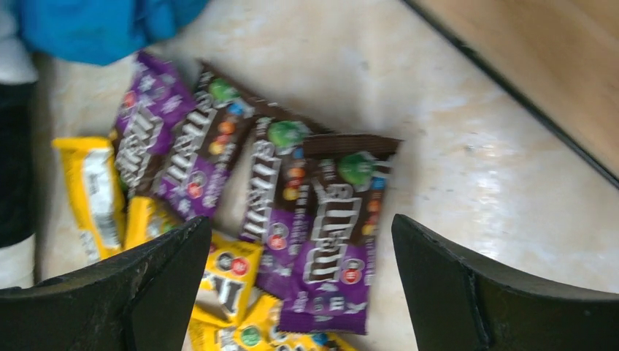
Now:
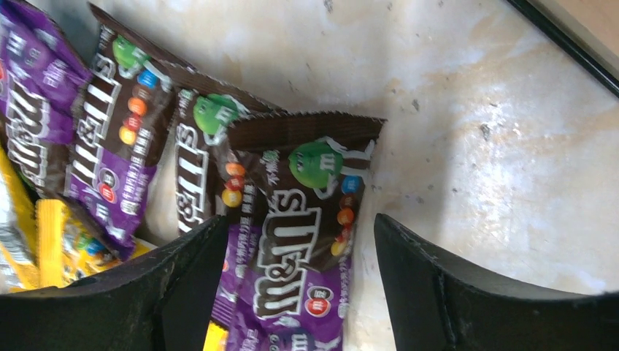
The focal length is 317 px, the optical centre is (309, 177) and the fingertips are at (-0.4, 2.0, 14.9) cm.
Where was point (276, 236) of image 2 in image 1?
[328, 217]
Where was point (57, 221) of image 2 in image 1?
[142, 214]
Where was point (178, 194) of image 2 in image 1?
[250, 191]
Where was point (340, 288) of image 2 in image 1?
[367, 262]
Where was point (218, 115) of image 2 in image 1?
[288, 134]
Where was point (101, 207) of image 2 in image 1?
[187, 201]
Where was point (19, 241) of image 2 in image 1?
[114, 228]
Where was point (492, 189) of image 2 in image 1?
[475, 190]
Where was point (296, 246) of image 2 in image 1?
[341, 225]
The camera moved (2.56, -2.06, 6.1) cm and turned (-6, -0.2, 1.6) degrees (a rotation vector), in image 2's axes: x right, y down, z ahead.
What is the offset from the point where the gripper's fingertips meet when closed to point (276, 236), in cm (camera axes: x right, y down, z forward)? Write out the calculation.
In image 1: (328, 217)
Lens distortion: small
Without the rotation = (328, 217) rotated by (6, 0.2, -1.6) degrees = (330, 183)
Disparity in x = 330 - 276 = 54 px
Pixels from centre = 330 - 309 = 21 px
Depth = (focal length * move right - pixels from centre * move ahead) / disparity = (317 * 2.56 - 21 * 6.1) / 54 = (811.52 - 128.1) / 54 = 683.42 / 54 = 12.7 cm
Right of the camera = (x - centre x) * depth / focal length = (276 - 309) * 12.7 / 317 = -1.3 cm
Down from the camera = (y - centre y) * depth / focal length = (236 - 177) * 12.7 / 317 = 2.4 cm
From the fingertips = (right, down, depth) - fingertips = (-1.3, 2.4, 12.7) - (-0.4, 2.0, 14.9) = (-0.9, 0.4, -2.2) cm
Between the fingers? maybe
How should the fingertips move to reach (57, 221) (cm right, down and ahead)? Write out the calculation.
In image 1: (142, 214)
Lens distortion: small
Without the rotation = (142, 214) rotated by (6, 0.2, -1.6) degrees = (145, 185)
Disparity in x = 145 - 57 = 88 px
Pixels from centre = 145 - 309 = -164 px
Depth = (focal length * move right - pixels from centre * move ahead) / disparity = (317 * 2.56 - (-164) * 6.1) / 88 = (811.52 - (-1000.4)) / 88 = 1811.92 / 88 = 20.6 cm
Right of the camera: about -16.7 cm
Down from the camera: about 2.9 cm
From the fingertips = (right, down, depth) - fingertips = (-16.7, 2.9, 20.6) - (-0.4, 2.0, 14.9) = (-16.3, 0.9, 5.7) cm
Between the fingers? no
